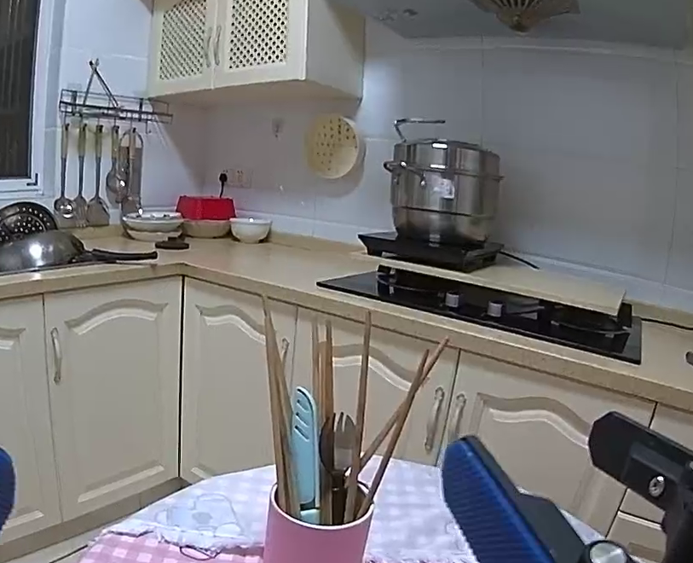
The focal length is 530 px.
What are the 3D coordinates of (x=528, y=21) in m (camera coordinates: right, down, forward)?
(0.502, -0.654, 1.182)

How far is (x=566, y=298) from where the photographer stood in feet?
3.329

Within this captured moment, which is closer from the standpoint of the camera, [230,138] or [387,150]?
[387,150]

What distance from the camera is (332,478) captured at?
1.334ft

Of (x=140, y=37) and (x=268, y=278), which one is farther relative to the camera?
(x=140, y=37)

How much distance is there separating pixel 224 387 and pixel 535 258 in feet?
3.152

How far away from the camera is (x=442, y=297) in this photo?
1178 millimetres

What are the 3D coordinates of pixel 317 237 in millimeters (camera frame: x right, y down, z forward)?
(-102, -157, 1879)

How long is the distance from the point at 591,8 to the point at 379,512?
1.256 meters

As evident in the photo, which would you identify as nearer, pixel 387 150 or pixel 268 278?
pixel 268 278

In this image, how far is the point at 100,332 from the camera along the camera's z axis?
4.006 feet

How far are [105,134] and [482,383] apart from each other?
5.017ft

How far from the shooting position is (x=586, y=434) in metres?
0.879

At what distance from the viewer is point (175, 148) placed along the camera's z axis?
1.999 m

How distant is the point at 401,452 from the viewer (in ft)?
3.623

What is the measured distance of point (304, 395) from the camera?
41.3cm

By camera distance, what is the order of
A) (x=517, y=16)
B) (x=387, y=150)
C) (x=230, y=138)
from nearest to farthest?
1. (x=517, y=16)
2. (x=387, y=150)
3. (x=230, y=138)

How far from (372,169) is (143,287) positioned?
0.841 metres

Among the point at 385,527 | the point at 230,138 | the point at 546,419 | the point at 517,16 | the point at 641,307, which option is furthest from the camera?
the point at 230,138

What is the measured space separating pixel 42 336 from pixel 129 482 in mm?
573

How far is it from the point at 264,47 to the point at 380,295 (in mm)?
869

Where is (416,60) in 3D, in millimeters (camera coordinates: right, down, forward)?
(250, -701, 1579)

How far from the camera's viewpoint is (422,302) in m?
1.163
